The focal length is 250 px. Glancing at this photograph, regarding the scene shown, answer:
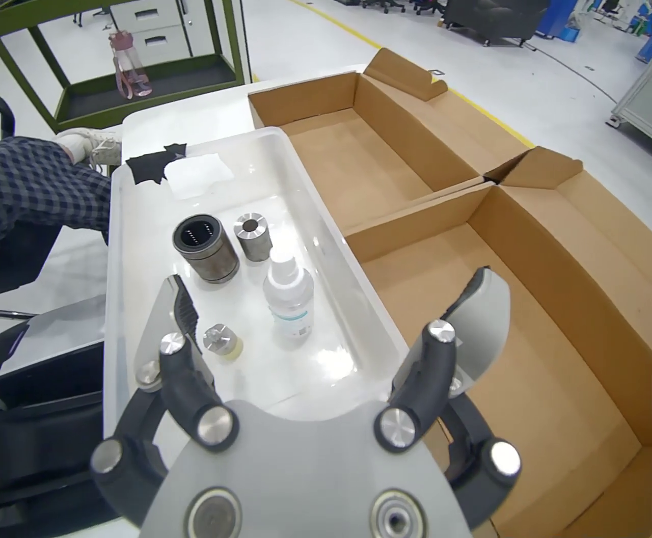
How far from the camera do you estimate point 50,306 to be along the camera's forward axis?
2.826 ft

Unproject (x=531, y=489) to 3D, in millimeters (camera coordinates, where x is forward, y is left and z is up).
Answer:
(188, -193, -206)

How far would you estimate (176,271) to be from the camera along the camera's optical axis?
0.306 meters

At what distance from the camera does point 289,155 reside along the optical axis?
0.272 m

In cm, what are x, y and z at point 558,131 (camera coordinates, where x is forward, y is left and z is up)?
(164.7, -181.9, 95.9)

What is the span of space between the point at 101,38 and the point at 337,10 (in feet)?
9.573

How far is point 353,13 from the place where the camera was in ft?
10.034

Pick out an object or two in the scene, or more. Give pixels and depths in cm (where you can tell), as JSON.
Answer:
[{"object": "white bottle", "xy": [288, 296], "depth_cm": 17.3}, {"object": "dark bearing sleeve", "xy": [205, 249], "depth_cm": 24.1}, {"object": "grey bushing", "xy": [253, 237], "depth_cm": 27.1}, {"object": "clear tray", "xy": [300, 168]}, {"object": "black tape scrap", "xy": [147, 166], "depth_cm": 27.1}, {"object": "small metal stud", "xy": [221, 341], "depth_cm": 22.0}]

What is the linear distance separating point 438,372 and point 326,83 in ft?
1.666

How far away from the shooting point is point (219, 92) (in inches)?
21.16

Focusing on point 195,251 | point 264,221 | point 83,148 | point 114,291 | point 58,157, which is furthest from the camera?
point 83,148

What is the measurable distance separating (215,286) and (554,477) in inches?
15.59

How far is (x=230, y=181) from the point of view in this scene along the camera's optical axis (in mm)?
326

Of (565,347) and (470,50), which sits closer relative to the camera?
(565,347)

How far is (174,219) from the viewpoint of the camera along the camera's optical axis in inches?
13.41

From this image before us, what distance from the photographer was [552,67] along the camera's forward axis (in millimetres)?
2448

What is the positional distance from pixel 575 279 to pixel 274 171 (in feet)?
1.230

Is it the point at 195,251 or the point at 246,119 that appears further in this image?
the point at 246,119
